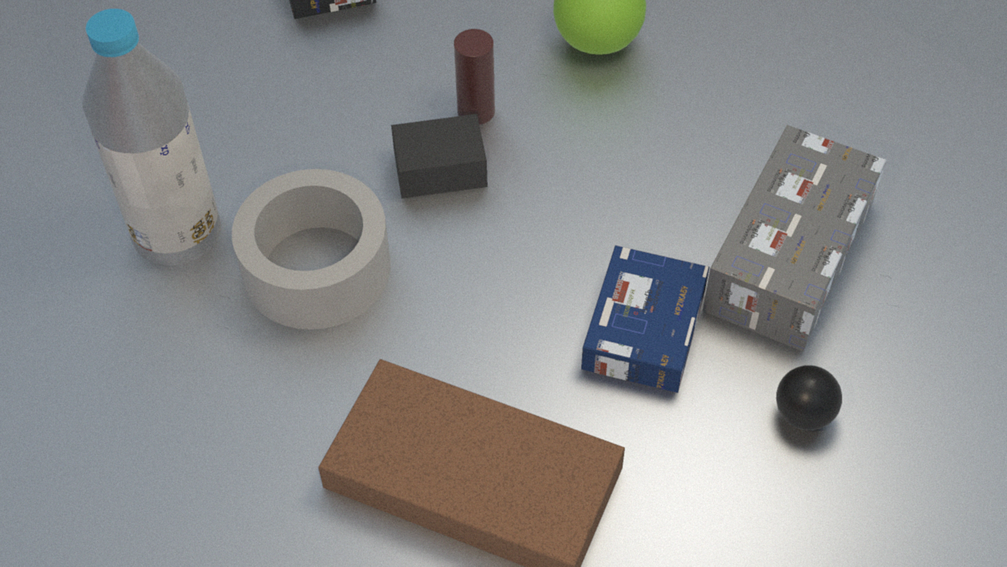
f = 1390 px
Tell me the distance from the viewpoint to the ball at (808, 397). 89.5 cm
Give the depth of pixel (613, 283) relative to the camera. 96.3 cm
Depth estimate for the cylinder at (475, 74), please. 104.5 cm
